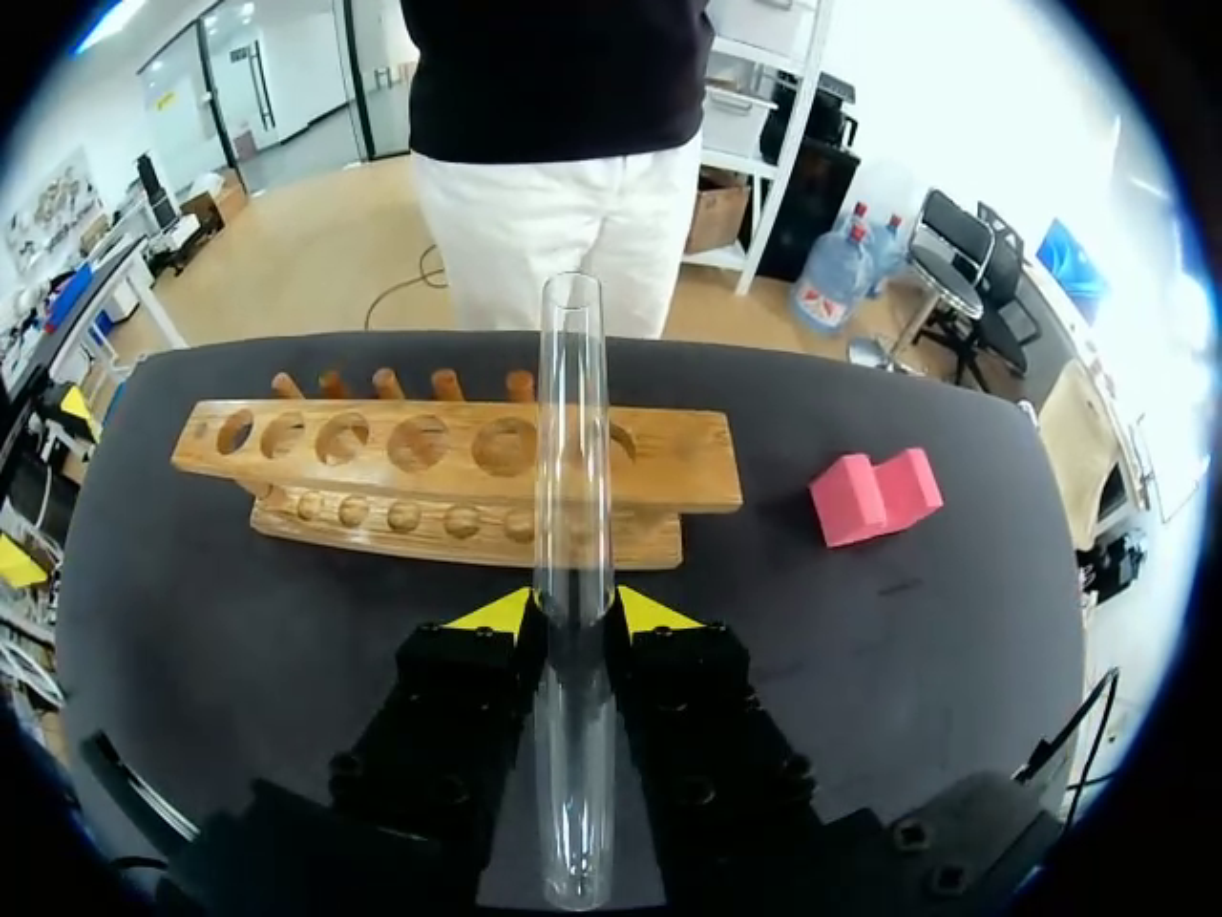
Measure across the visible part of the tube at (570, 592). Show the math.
Physical size ≈ 1.9 cm
Edges: (535, 592), (611, 592)
Size in the image = 611 − 535 = 76 px
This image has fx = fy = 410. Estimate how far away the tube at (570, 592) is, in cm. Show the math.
Distance from the camera = focal length × physical size / size in the image = 410 × 1.9 / 76 = 10.2 cm
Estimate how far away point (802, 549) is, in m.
0.20
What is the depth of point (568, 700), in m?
0.09
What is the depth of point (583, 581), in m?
0.10
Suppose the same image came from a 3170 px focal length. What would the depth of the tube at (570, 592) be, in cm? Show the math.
Distance from the camera = focal length × physical size / size in the image = 3170 × 1.9 / 76 = 79.2 cm
